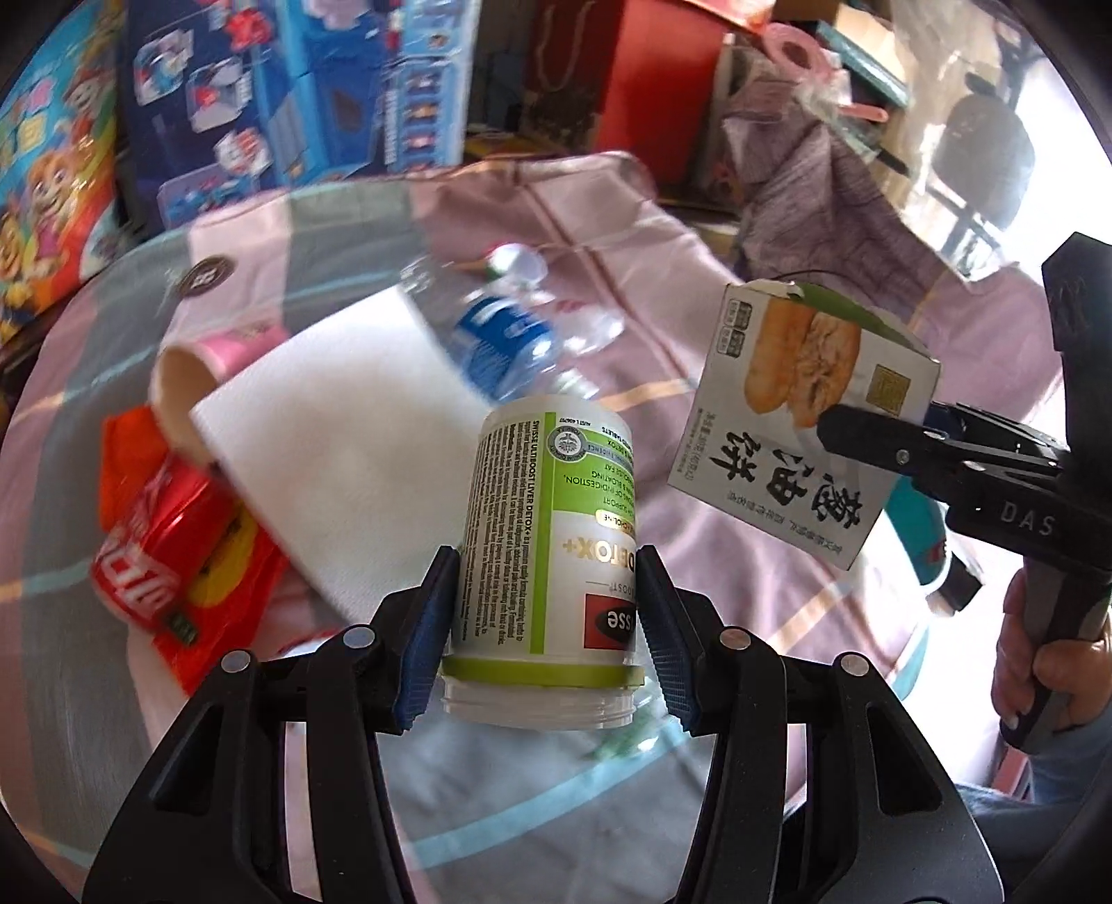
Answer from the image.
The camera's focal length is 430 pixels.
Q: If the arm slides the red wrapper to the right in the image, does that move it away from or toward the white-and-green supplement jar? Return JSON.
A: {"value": "toward"}
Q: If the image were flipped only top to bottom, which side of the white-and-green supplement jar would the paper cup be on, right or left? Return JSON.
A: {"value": "left"}
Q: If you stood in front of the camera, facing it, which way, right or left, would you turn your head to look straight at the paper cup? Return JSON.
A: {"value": "right"}
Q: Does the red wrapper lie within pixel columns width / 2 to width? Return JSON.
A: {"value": "no"}
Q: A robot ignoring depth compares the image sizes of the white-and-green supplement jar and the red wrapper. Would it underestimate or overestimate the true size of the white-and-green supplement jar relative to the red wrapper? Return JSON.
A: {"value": "overestimate"}
